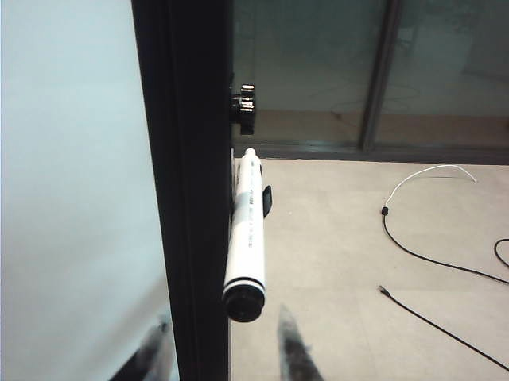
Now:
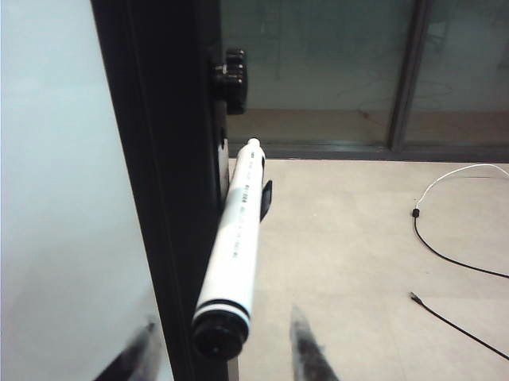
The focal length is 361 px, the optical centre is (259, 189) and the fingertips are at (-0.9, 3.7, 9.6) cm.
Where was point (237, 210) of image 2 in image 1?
[246, 210]
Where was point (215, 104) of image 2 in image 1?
[232, 127]
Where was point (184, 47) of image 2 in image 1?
[213, 86]
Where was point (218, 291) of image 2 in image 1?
[240, 271]
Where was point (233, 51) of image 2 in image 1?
[246, 87]
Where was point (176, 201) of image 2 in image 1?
[197, 204]
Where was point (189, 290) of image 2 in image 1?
[202, 289]
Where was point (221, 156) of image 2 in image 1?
[233, 168]
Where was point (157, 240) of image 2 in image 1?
[175, 237]
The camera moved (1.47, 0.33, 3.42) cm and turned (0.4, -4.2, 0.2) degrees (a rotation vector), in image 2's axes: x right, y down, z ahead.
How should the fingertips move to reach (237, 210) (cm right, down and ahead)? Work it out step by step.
Same point in image 1: (246, 210)
Lens distortion: small
Without the rotation = (246, 210) rotated by (-0.4, 4.2, -0.2) degrees = (273, 213)
Shift in x = 273 - 237 = 36 px
Pixels from centre = 273 - 259 = 14 px
Depth = (focal length * move right - pixels from centre * move ahead) / shift = (361 * 1.47 - 14 * 3.42) / 36 = (530.67 - 47.88) / 36 = 482.79 / 36 = 13.4 cm
Right of the camera = (x - centre x) * depth / focal length = (237 - 259) * 13.4 / 361 = -0.8 cm
Down from the camera = (y - centre y) * depth / focal length = (210 - 189) * 13.4 / 361 = 0.8 cm
From the fingertips = (right, down, depth) - fingertips = (-0.8, 0.8, 13.4) - (-0.9, 3.7, 9.6) = (0.1, -2.9, 3.8) cm
Between the fingers? no
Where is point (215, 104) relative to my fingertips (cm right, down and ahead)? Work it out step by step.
Same point in image 1: (232, 127)
Lens distortion: small
Without the rotation = (232, 127) rotated by (-0.4, 4.2, -0.2) degrees = (258, 130)
Shift in x = 258 - 215 = 43 px
Pixels from centre = 258 - 259 = -1 px
Depth = (focal length * move right - pixels from centre * move ahead) / shift = (361 * 1.47 - (-1) * 3.42) / 43 = (530.67 - (-3.42)) / 43 = 534.09 / 43 = 12.4 cm
Right of the camera = (x - centre x) * depth / focal length = (215 - 259) * 12.4 / 361 = -1.5 cm
Down from the camera = (y - centre y) * depth / focal length = (104 - 189) * 12.4 / 361 = -2.9 cm
From the fingertips = (right, down, depth) - fingertips = (-1.5, -2.9, 12.4) - (-0.9, 3.7, 9.6) = (-0.6, -6.6, 2.8) cm
Between the fingers? no
